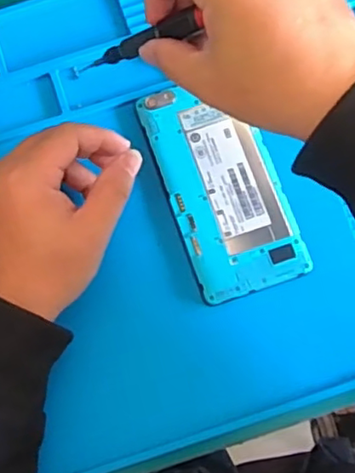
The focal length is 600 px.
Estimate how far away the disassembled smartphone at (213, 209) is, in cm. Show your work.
Opposite edges: (177, 87), (251, 293)
Physical span parallel to the image plane ≈ 13.9 cm
Span in the image = √((251 − 177)² + (293 − 87)²) = 219 px
Depth = focal length × physical span / span in the image = 600 × 13.9 / 219 = 38.1 cm
